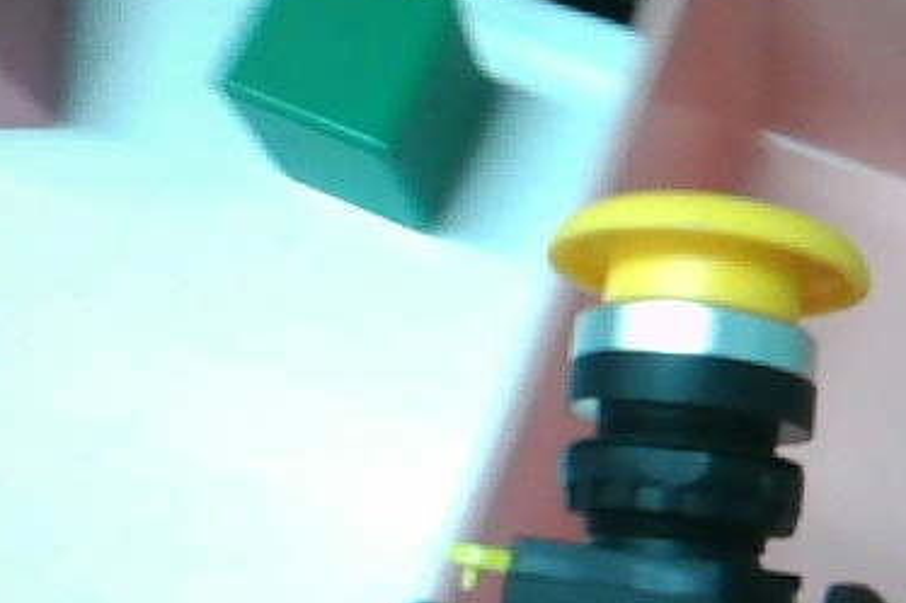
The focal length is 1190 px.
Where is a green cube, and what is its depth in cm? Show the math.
Position in the image: (357, 81)
Opposite edges: (249, 32), (479, 134)
Span in pixels = √((479 − 249)² + (134 − 32)²) = 252 px
True span ≈ 6.8 cm
Depth = focal length × true span ÷ span in pixels = 1190 × 6.8 ÷ 252 = 32.1 cm
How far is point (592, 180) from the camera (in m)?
0.24
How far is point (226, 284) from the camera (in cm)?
34.2
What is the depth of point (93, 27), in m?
0.37
